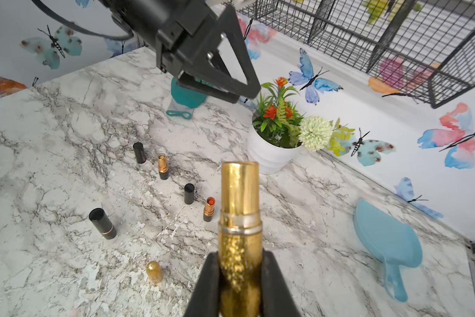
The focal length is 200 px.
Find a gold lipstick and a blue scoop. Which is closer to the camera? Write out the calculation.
Gold lipstick: pixel (240, 221), depth ≈ 8.0 cm
Blue scoop: pixel (387, 237), depth ≈ 44.8 cm
Compare the depths: 8.0 < 44.8
Answer: gold lipstick
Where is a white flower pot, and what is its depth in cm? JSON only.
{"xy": [272, 156], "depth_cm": 42.6}
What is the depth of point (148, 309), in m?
0.30
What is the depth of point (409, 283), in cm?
40.4
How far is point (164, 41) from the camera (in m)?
0.16
